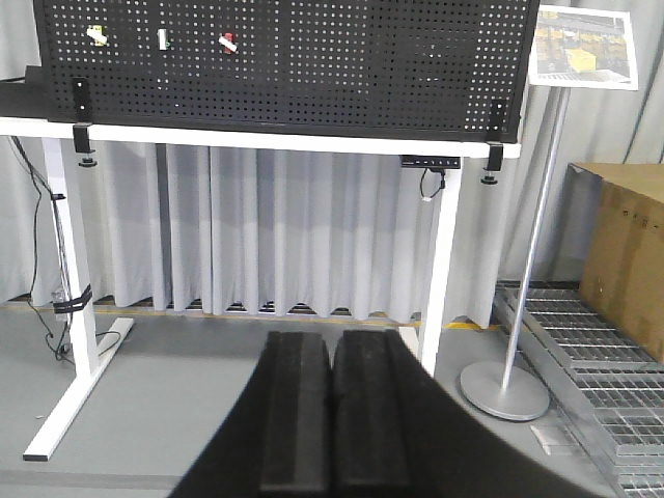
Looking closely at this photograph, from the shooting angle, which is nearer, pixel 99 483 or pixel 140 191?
pixel 99 483

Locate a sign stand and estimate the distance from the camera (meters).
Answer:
(505, 389), 1.632 meters

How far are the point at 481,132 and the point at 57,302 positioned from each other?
122.2 cm

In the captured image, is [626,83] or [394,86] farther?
[626,83]

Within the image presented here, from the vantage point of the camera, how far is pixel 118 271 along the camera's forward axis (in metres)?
1.96

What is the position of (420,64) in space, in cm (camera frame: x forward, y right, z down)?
(106.3, 18.6, -34.6)

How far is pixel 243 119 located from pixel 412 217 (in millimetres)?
962

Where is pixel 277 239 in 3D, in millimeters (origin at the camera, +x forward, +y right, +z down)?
(1911, -197, 26)

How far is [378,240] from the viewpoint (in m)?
1.95

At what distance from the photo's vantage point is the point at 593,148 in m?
2.00

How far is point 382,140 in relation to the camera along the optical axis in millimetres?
1109

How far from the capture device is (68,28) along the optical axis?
101.5 cm

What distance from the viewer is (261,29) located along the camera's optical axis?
3.374 ft

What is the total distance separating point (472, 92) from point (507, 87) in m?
0.07

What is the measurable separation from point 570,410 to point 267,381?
64.98 inches

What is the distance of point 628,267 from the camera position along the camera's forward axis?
5.451 ft

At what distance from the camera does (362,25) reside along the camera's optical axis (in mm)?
1032

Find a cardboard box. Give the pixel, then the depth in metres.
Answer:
[628,259], 1.661 metres

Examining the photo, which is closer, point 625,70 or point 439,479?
point 439,479
